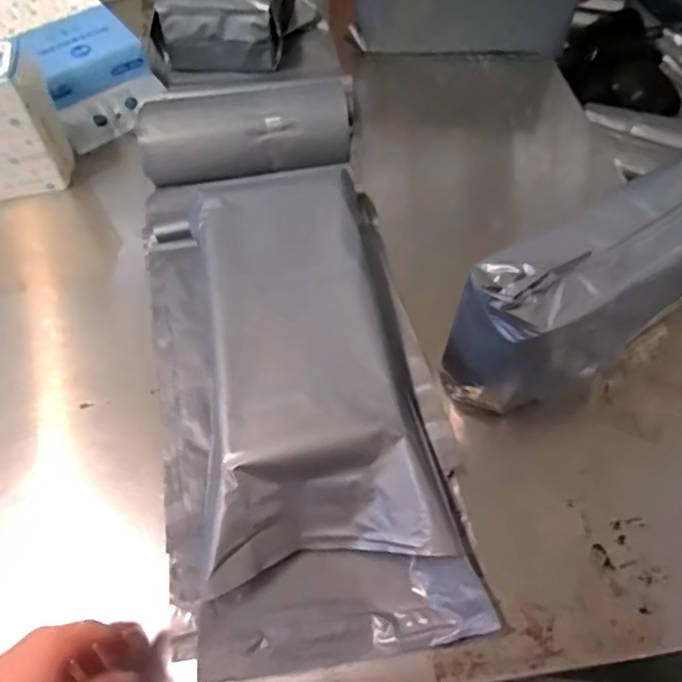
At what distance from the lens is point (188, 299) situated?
0.655 m

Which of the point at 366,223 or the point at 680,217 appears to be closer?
the point at 680,217

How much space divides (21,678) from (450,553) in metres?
0.326

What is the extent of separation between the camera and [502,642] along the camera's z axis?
0.480m

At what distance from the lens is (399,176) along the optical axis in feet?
3.387

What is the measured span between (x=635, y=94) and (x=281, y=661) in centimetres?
157.1

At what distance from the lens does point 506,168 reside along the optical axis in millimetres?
937

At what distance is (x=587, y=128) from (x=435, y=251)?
28.9 cm

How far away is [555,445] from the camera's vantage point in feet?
1.902

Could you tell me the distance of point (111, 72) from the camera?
845 millimetres

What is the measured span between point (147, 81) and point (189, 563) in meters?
0.700

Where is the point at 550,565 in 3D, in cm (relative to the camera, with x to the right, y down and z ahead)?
(19.6, 21.1, 52.0)

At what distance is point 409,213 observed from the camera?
1.035 meters

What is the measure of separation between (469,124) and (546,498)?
654mm

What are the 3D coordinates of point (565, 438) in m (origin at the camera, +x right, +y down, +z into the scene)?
(0.230, 0.101, 0.580)

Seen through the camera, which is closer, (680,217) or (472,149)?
(680,217)

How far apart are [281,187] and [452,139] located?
0.468 meters

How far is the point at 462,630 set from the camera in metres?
0.459

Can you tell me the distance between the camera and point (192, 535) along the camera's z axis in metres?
0.511

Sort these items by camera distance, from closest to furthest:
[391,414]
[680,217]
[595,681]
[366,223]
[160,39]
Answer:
[391,414] → [680,217] → [366,223] → [160,39] → [595,681]

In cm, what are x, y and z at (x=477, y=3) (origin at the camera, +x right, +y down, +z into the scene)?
(21.4, -52.9, 94.4)

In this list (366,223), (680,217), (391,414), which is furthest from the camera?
(366,223)
